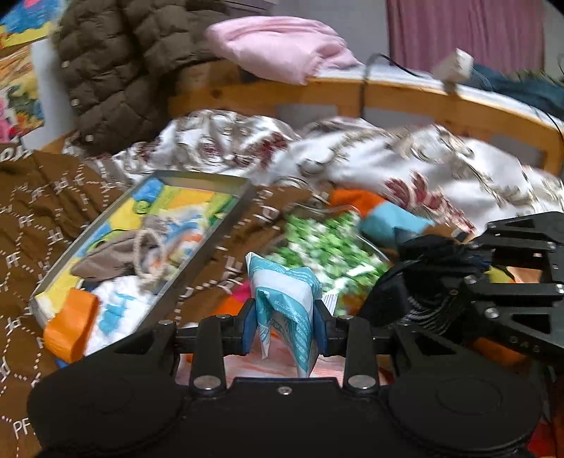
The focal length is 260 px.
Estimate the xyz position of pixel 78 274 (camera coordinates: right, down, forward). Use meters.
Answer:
(-0.265, 0.040, 0.259)

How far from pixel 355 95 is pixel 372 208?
26.4 cm

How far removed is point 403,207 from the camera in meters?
0.350

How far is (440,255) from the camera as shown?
146 mm

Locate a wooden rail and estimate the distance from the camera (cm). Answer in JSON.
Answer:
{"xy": [423, 99], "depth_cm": 38.2}

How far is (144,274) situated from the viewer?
0.278 meters

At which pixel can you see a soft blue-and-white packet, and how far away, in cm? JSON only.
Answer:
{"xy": [287, 299], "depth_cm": 13.0}

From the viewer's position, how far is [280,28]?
1.549 ft

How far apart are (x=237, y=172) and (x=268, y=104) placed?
198 millimetres

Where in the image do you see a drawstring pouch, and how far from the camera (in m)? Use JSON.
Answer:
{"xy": [116, 254], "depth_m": 0.275}

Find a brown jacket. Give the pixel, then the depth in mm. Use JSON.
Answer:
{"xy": [116, 63], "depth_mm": 499}

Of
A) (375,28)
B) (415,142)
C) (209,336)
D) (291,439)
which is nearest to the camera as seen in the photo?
(291,439)

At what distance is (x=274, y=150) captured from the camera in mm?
425

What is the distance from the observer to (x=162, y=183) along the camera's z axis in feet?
1.602

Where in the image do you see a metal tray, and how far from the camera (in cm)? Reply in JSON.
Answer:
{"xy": [219, 233], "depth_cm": 33.1}

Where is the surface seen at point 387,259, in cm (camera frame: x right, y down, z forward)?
(10.7, 1.7, 26.4)

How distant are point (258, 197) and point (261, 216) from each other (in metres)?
0.056

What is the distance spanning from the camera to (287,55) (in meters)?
0.428

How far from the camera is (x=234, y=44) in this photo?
1.433 feet

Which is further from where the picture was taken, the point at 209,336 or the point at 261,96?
the point at 261,96

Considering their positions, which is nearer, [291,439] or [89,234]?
[291,439]

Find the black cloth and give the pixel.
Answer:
(416,268)

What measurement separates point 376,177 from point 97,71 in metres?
0.785
